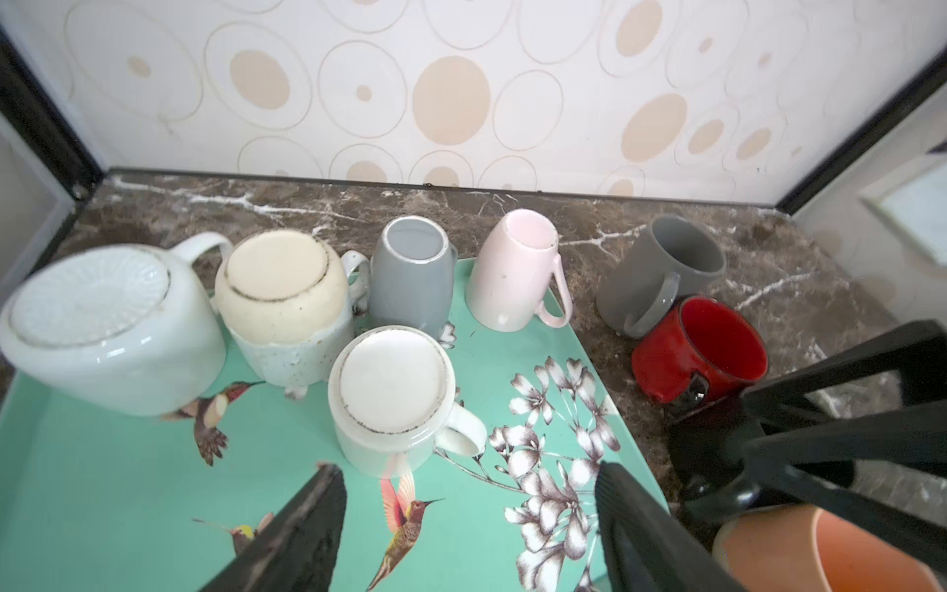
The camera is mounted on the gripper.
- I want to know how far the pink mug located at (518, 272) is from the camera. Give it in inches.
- 11.8 in
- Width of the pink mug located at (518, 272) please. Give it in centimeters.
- 8.9 cm
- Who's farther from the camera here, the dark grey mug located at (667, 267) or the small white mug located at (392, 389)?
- the dark grey mug
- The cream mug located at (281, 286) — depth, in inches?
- 8.8 in
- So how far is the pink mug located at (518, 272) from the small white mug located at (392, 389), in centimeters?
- 14.8 cm
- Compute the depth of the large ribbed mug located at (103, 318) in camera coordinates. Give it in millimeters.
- 194 mm
